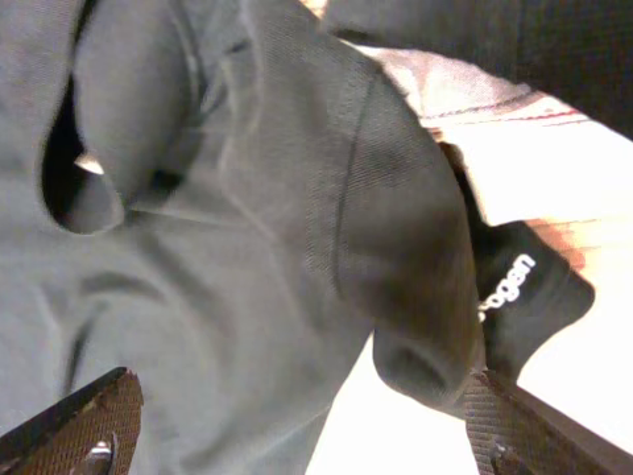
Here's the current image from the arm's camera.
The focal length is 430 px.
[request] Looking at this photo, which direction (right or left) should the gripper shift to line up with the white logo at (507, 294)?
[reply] right
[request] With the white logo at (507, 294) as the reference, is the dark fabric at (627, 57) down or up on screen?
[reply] up
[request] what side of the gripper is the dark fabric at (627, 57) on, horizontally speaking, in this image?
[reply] right
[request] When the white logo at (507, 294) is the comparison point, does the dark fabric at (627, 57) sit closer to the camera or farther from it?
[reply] closer
